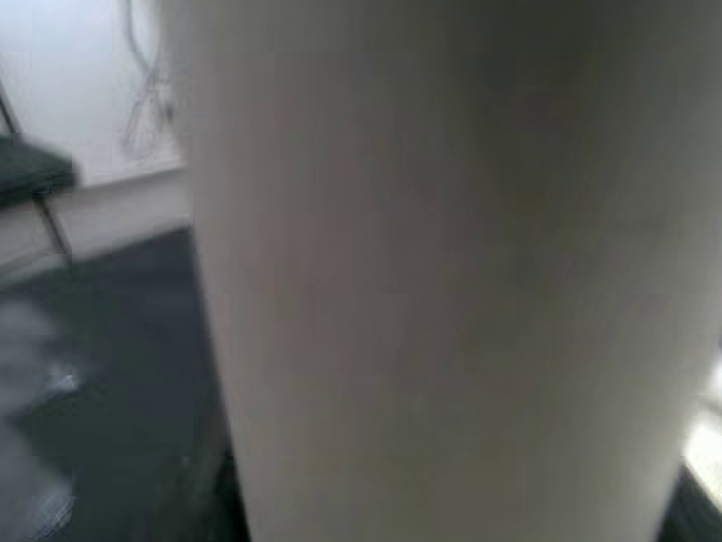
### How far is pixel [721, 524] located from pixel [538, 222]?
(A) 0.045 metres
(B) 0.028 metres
A

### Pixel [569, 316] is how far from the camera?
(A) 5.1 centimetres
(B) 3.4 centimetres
A

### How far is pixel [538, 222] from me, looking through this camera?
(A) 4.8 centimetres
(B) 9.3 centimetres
A

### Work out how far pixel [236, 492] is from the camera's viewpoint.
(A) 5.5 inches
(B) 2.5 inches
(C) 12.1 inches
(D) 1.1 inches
B

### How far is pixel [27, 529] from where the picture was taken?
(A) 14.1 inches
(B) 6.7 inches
B

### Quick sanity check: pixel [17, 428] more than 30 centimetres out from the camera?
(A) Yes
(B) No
B

